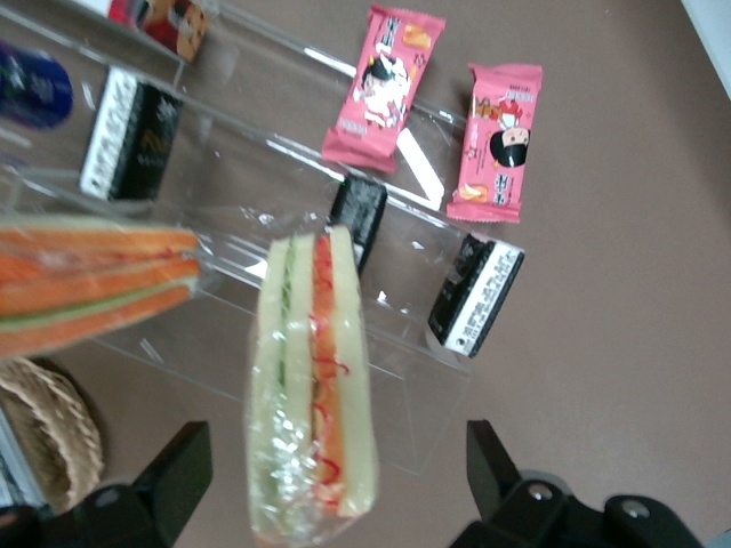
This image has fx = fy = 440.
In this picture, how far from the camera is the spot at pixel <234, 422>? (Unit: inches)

16.9

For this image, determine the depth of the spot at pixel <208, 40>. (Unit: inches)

14.8

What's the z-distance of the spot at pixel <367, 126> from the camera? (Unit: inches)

12.8

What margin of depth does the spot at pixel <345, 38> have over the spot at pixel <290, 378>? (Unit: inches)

7.2

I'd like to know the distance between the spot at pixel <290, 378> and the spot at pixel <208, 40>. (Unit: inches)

12.7

